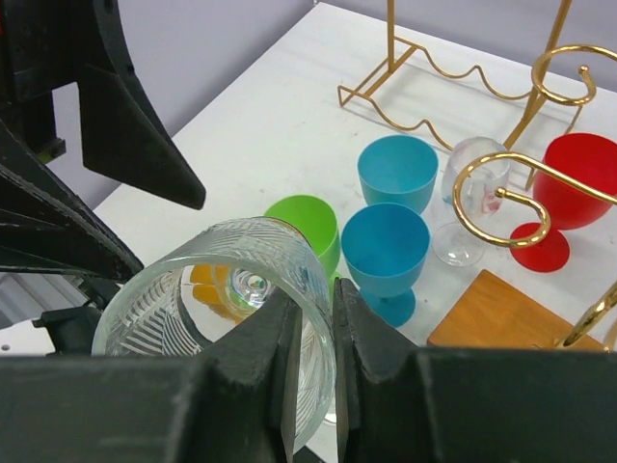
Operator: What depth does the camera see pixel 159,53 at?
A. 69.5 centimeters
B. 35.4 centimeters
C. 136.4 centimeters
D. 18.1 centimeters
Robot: A.
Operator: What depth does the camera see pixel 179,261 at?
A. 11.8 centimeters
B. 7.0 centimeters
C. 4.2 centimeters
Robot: A.
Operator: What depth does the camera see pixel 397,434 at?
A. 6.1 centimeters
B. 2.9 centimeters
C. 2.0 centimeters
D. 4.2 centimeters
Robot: D.
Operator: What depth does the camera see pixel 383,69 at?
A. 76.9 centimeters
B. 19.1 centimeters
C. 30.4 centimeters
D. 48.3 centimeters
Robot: A.
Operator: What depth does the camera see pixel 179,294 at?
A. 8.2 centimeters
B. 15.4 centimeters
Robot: B.
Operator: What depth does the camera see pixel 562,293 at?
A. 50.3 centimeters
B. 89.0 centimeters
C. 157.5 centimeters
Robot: A.
